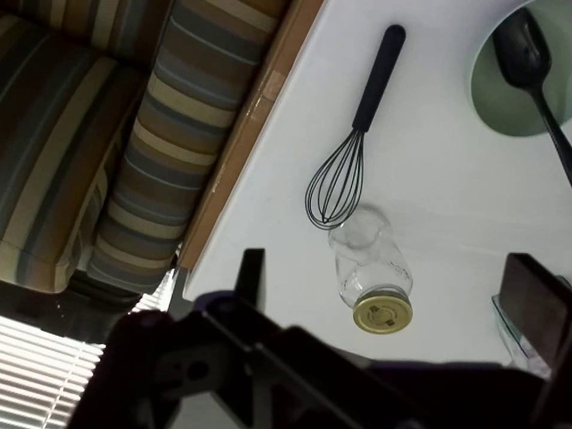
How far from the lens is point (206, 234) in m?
0.673

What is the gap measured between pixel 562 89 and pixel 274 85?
33.9 cm

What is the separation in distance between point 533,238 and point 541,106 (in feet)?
0.840

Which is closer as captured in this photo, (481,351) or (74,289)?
(481,351)

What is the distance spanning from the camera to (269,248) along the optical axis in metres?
0.659

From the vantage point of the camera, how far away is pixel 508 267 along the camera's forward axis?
15.3cm

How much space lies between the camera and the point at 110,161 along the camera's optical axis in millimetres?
648

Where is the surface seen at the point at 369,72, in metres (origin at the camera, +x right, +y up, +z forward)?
(0.100, 0.169, 0.519)

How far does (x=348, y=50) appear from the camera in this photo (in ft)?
1.655

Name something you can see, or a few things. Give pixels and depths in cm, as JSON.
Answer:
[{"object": "round gold-yellow lid", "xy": [383, 311], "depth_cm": 48.0}, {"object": "white board", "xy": [438, 173], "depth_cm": 59.7}]

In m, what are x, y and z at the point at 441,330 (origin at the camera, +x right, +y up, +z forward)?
(0.277, -0.206, 0.762)

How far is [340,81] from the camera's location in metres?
0.525

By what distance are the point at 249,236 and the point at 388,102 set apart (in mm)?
271

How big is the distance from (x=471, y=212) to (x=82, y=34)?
0.673 m

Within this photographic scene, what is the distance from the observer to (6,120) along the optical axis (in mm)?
588

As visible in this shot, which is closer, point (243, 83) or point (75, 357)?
point (243, 83)

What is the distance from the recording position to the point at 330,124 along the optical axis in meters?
0.554

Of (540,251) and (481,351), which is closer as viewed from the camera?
(540,251)
